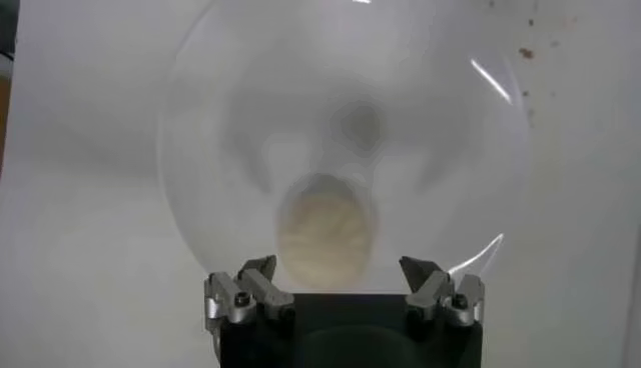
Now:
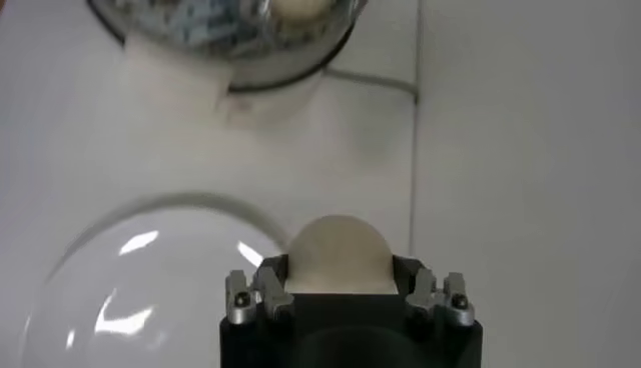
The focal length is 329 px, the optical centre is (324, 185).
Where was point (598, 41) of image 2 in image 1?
out of view
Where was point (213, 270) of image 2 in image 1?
[375, 102]
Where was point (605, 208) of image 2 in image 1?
out of view
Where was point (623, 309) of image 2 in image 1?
out of view
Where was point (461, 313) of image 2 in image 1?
on the gripper
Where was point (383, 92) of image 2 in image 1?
out of view
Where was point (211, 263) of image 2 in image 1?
[372, 92]
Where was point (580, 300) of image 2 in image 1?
out of view
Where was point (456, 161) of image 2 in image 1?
out of view
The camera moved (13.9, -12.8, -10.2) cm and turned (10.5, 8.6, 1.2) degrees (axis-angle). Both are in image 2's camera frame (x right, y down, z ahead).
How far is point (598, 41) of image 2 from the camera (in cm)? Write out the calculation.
Match in image 1: out of view, so can't triangulate
Depth ≈ 62.8 cm
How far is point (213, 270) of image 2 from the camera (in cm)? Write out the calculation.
Match in image 1: (375, 102)
Lens distortion: small
Without the rotation = (375, 102) rotated by (-10.5, -8.6, -1.2) degrees = (323, 164)
Parallax in x = 323 - 213 = 110 px
Pixels from centre = 323 - 324 = -1 px
Depth = (focal length · move right - pixels from centre · move ahead) / parallax = (329 · 13.9 - (-1) · (-10.2)) / 110 = (4573.1 - 10.2) / 110 = 4562.9 / 110 = 41.5 cm
